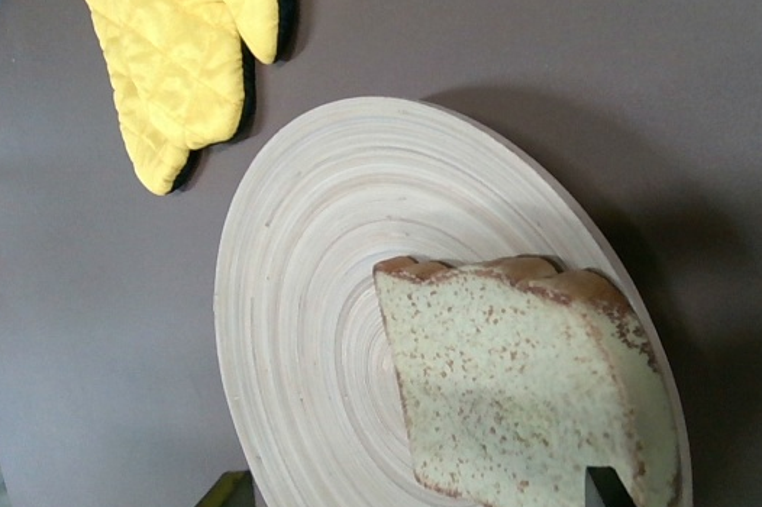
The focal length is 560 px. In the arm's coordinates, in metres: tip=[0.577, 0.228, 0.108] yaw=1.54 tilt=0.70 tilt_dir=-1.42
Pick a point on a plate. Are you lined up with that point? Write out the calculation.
Plate: at (364, 181)
Spot straight below the gripper: (528, 405)
Offset right in the picture ≈ -0.108 m
Offset up in the picture ≈ 0.078 m
Picture right, in the arm's axes = (cos(yaw), sin(yaw)) = (cos(1.54), sin(1.54)) = (0.031, 1.000)
Picture up, in the arm's axes = (-sin(yaw), cos(yaw)) = (-1.000, 0.031)
Move = offset right · picture right + offset up · picture up = -0.108 · (0.031, 1.000) + 0.078 · (-1.000, 0.031) = (-0.081, -0.106) m
Target = tip + move = (0.577, 0.228) + (-0.081, -0.106) = (0.496, 0.122) m
Distance to move = √((-0.081)² + (-0.106)²) = 0.133 m
Lined up (within 0.02 m)? 0.133 ≥ 0.02, so no
